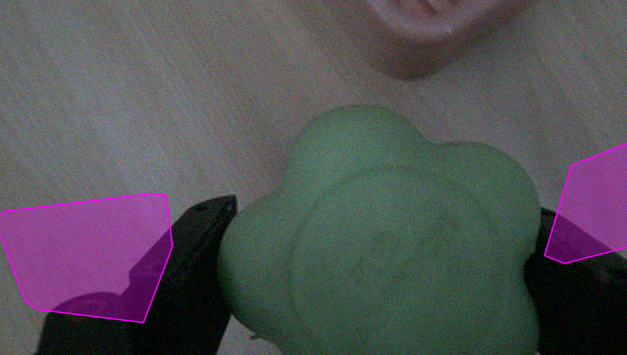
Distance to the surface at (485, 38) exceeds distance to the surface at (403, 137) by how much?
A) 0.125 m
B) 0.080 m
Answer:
B
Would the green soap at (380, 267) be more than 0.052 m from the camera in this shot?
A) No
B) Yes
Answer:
B
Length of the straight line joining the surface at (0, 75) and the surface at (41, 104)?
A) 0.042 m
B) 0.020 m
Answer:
B
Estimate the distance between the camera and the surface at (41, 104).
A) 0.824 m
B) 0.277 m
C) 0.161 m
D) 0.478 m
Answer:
C
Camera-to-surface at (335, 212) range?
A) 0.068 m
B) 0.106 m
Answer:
A
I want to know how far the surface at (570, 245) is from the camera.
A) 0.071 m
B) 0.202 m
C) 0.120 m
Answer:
A
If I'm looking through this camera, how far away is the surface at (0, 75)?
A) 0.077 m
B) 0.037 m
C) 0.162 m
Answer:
C
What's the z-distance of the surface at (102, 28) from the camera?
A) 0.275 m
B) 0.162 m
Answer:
B
